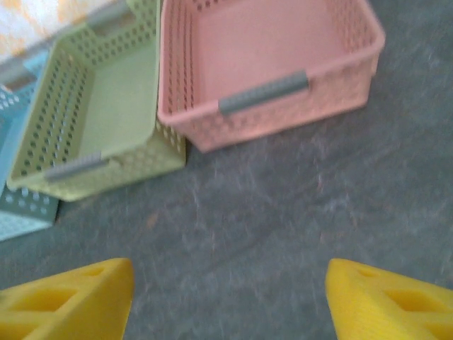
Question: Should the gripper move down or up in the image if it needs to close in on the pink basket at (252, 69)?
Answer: Up.

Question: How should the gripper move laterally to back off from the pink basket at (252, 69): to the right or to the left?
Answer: Left.

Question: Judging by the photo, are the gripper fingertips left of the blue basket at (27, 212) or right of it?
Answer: Right.

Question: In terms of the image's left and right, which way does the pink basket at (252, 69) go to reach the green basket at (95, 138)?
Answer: Left.

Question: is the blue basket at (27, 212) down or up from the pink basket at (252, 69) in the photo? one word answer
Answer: Down.

